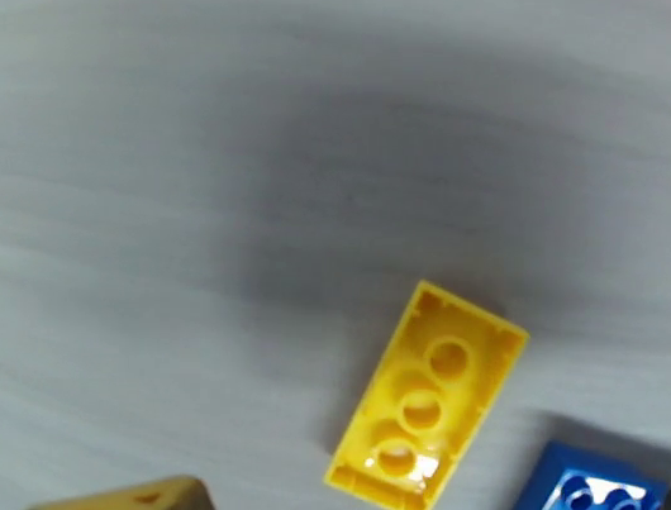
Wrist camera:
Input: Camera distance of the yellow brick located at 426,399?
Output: The yellow brick located at 426,399 sits 13.7 centimeters from the camera.
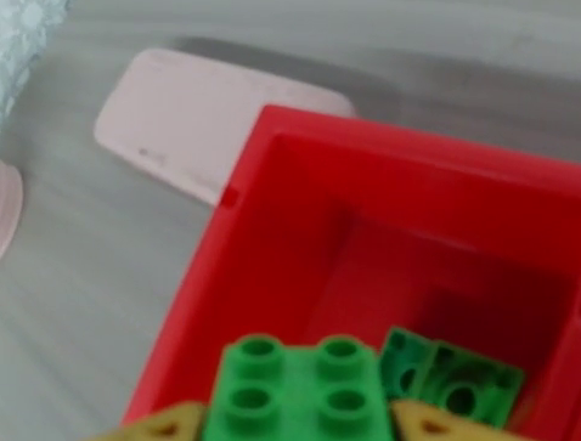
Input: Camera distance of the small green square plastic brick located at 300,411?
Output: The small green square plastic brick located at 300,411 sits 8.3 centimeters from the camera.
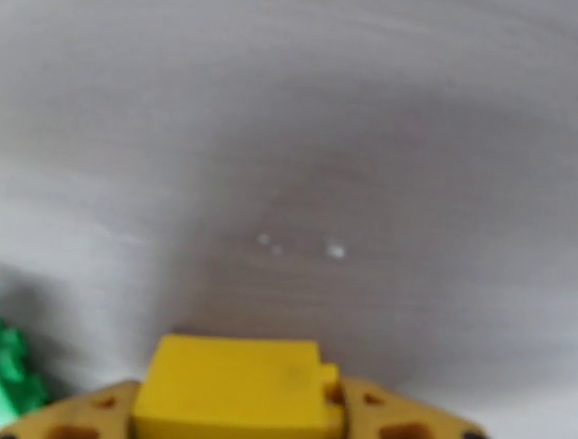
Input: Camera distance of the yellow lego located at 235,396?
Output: The yellow lego located at 235,396 sits 8.0 centimeters from the camera.
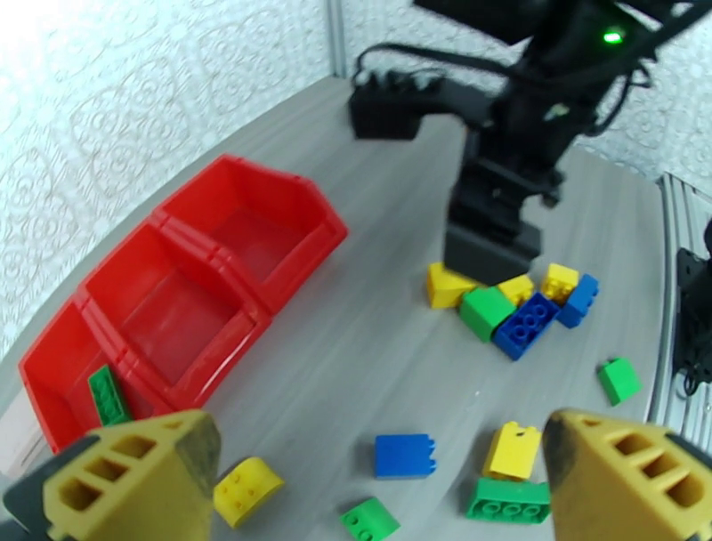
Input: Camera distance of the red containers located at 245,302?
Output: The red containers located at 245,302 sits 30.3 centimeters from the camera.
